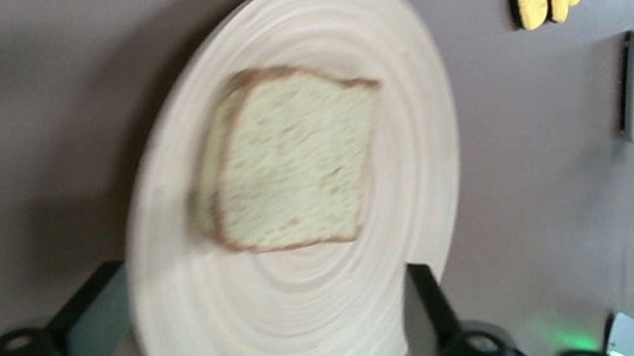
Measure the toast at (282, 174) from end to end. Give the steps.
Actual size: about 10.8 cm
Opposite edges: (272, 251), (298, 68)
Size in the image = sqrt((298 - 272)^2 + (251 - 68)^2) = 185 px
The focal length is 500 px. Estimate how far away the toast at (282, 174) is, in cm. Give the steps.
Depth = focal length * actual size / size in the image = 500 * 10.8 / 185 = 29.2 cm
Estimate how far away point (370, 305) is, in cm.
38.7
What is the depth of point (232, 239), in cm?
26.4
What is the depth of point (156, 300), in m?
0.237
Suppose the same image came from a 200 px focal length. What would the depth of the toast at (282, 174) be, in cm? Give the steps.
Depth = focal length * actual size / size in the image = 200 * 10.8 / 185 = 11.7 cm
